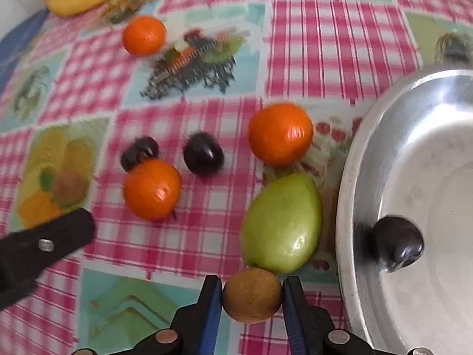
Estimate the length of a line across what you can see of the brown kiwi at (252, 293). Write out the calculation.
Physical size ≈ 2.4 cm
Opposite edges: (252, 267), (252, 323)
Size in the image = 323 − 267 = 56 px
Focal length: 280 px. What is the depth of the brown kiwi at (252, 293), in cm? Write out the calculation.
Distance from the camera = focal length × physical size ÷ size in the image = 280 × 2.4 ÷ 56 = 12.0 cm
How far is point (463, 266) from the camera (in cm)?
13.2
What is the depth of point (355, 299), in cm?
11.1
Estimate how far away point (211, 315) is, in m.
0.096
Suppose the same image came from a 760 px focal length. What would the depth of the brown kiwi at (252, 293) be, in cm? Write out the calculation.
Distance from the camera = focal length × physical size ÷ size in the image = 760 × 2.4 ÷ 56 = 32.6 cm
